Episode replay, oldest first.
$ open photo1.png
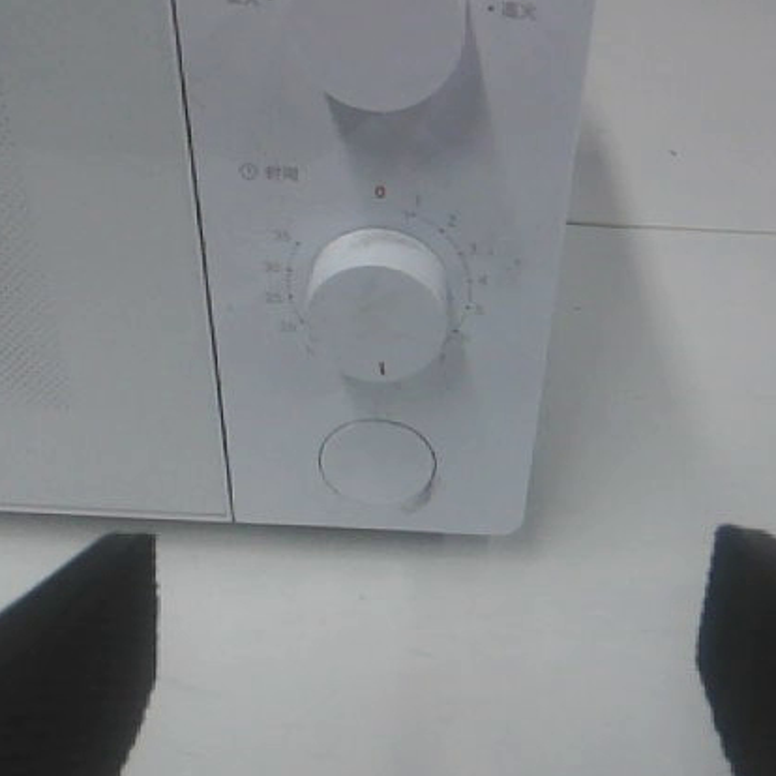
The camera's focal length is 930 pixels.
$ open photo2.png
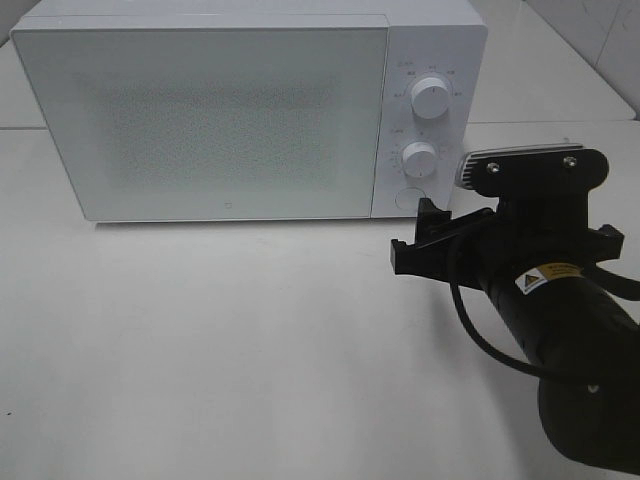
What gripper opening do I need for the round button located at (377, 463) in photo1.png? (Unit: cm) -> 3.5 centimetres
